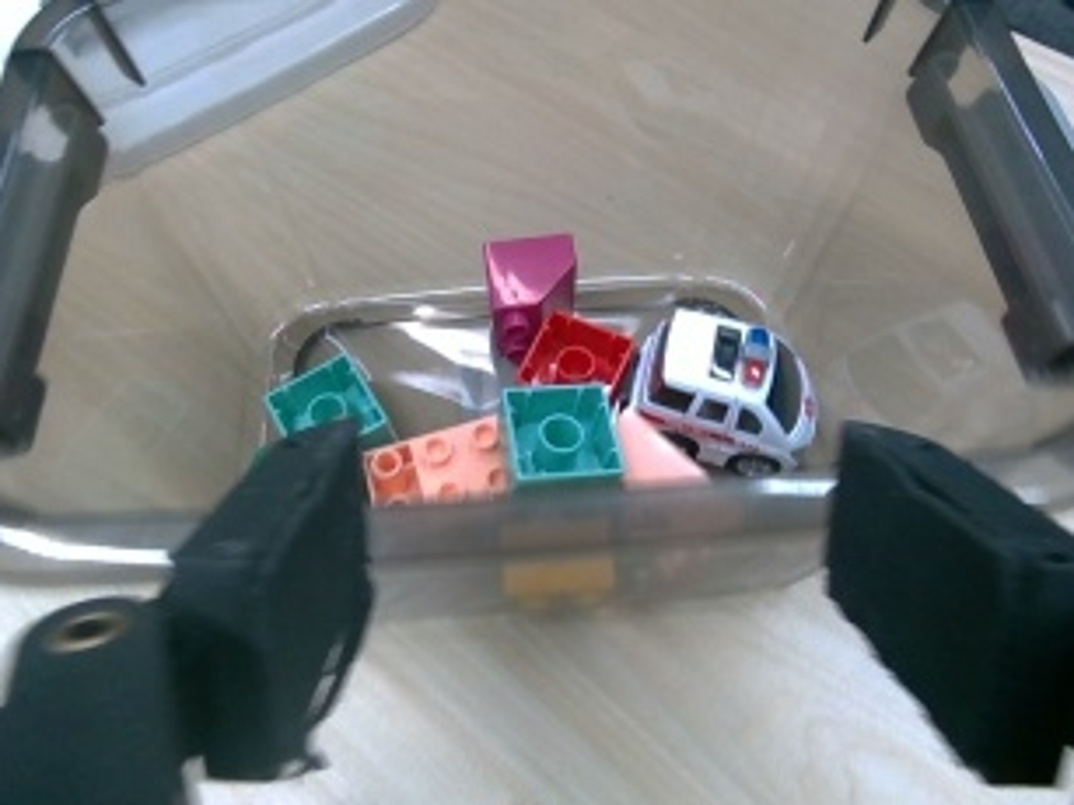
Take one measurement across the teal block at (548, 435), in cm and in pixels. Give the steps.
True size ≈ 3.5 cm
Edge pixels: (503, 438), (615, 431)
Size in pixels = sqrt((615 - 503)^2 + (438 - 431)^2) = 112 px
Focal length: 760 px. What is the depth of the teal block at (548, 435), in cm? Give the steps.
Depth = focal length * true size / size in pixels = 760 * 3.5 / 112 = 23.8 cm
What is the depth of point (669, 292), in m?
0.30
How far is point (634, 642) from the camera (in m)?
0.24
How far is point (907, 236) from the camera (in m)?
0.21
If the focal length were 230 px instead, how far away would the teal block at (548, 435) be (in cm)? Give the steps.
Depth = focal length * true size / size in pixels = 230 * 3.5 / 112 = 7.2 cm
